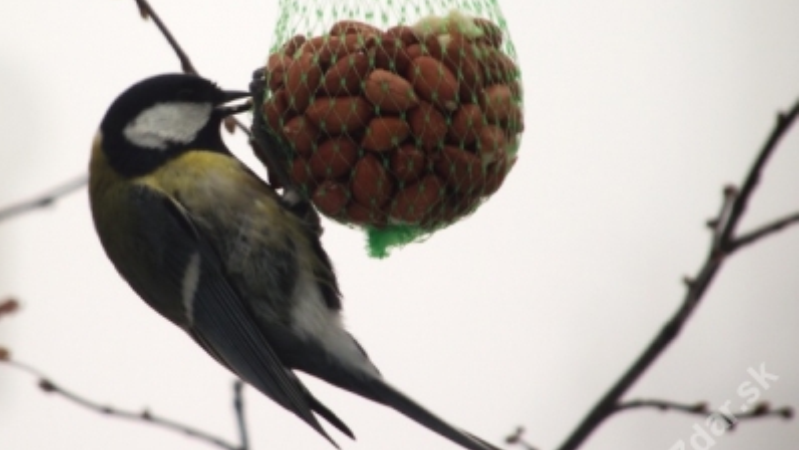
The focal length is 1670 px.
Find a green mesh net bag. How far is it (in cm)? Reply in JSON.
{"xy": [384, 27], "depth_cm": 43.0}
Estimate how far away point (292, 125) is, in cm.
41.8
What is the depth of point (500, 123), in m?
0.414
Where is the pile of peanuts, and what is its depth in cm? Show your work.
Location: (398, 119)
Edge pixels: (265, 121), (520, 115)
Size in the image = √((520 - 265)² + (121 - 115)²) = 255 px
True size ≈ 6.3 cm
Distance from the camera = focal length · true size / size in the image = 1670 · 6.3 / 255 = 41.3 cm
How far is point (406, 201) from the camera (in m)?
0.414
